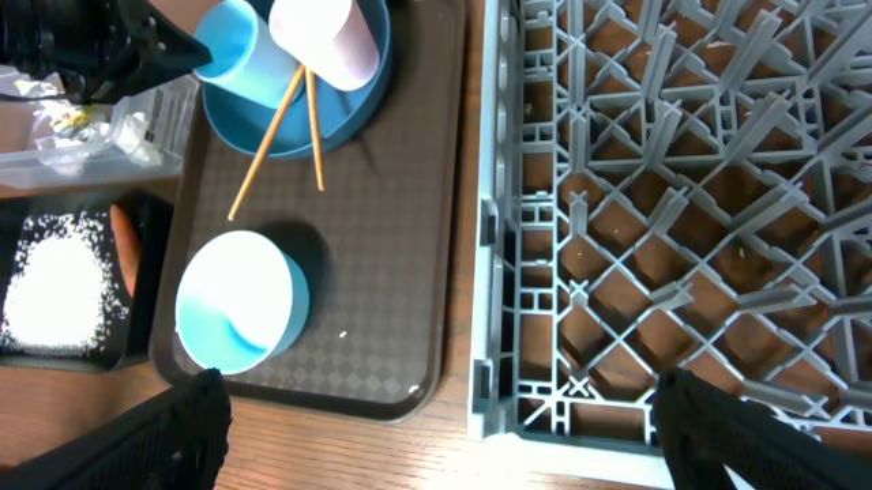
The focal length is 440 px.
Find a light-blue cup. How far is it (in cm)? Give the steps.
Pixel: (252, 67)
Endpoints: (197, 28), (293, 73)
Span in the image = √((293 − 197)² + (73 − 28)²) = 106 px
Real span ≈ 9.2 cm
Depth = focal length × real span / span in the image = 440 × 9.2 / 106 = 38.2 cm
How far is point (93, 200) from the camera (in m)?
0.52
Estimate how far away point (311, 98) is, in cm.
39.3
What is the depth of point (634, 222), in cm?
32.9
